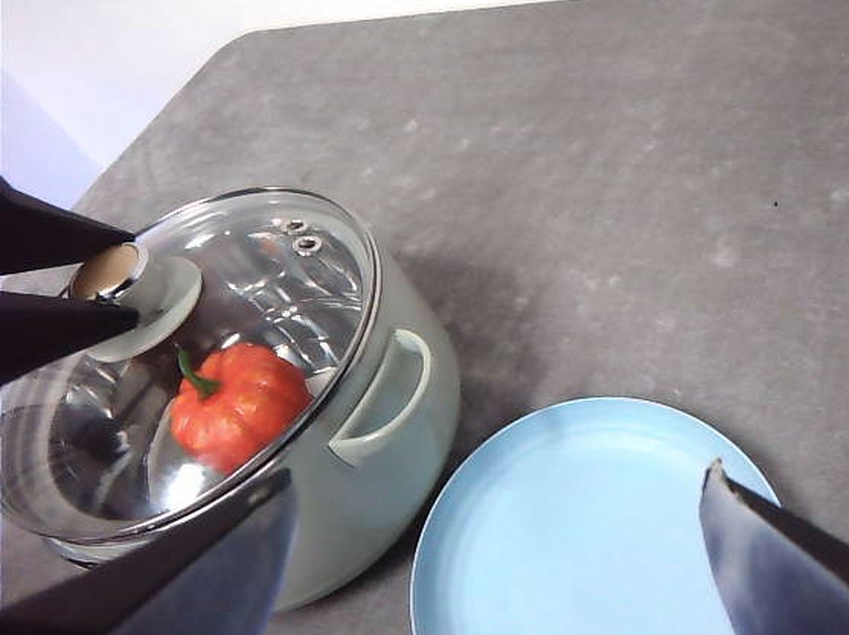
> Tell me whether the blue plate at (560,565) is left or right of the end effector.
right
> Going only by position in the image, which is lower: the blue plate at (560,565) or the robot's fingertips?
the blue plate at (560,565)
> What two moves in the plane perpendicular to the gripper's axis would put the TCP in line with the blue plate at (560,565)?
right by 3.4 centimetres, down by 17.6 centimetres
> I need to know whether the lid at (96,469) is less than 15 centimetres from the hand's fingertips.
no
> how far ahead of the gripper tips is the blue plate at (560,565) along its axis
19.9 centimetres
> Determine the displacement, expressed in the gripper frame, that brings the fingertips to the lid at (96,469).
left by 23.9 centimetres, down by 14.0 centimetres, forward by 24.3 centimetres
